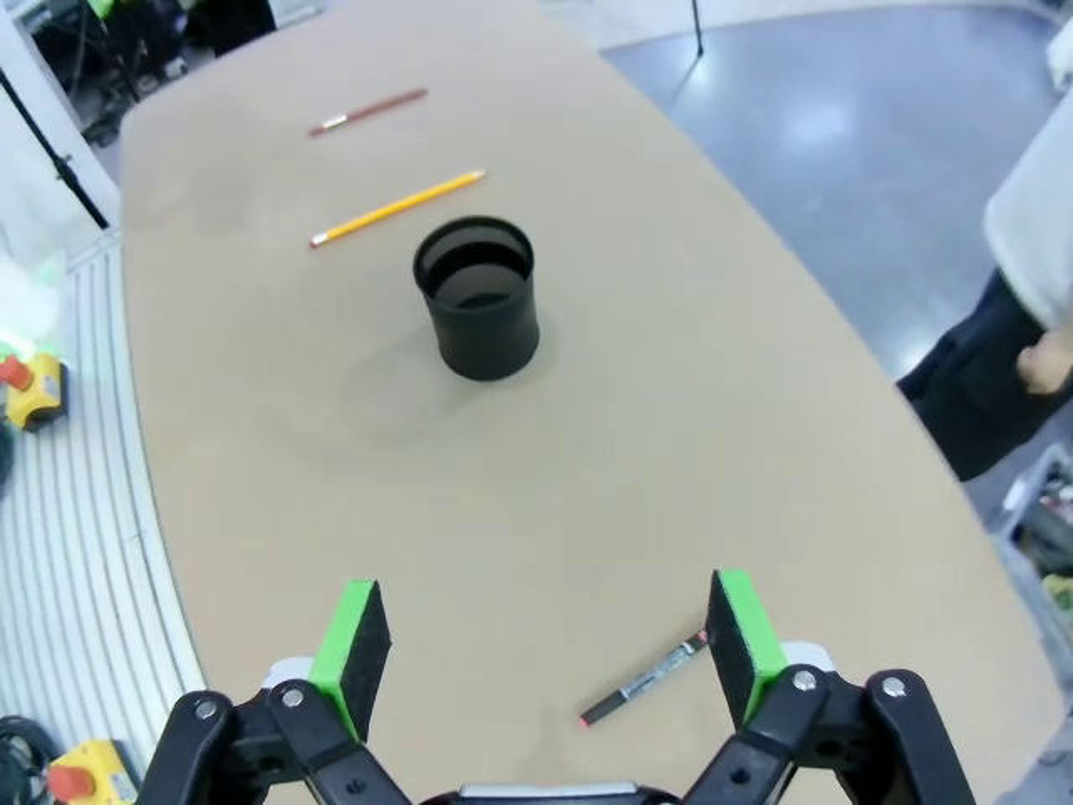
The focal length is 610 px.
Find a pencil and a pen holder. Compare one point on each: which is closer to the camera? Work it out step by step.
Pencil: pixel (463, 180), depth ≈ 55.4 cm
Pen holder: pixel (475, 264), depth ≈ 45.4 cm
Depths: 45.4 < 55.4
Closer: pen holder
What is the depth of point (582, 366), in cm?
47.7
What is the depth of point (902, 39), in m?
2.243
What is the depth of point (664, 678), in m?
0.385
